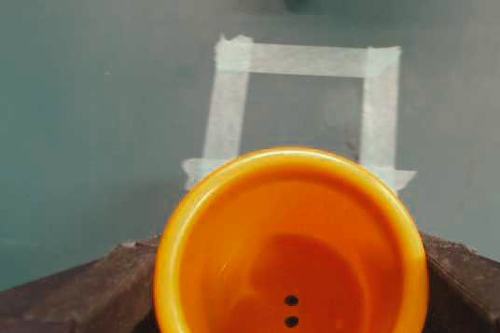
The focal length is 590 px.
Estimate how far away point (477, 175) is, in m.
0.187
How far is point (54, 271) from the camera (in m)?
0.177
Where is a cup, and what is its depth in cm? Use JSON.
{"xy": [291, 284], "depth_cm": 15.3}
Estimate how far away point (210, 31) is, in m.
0.210
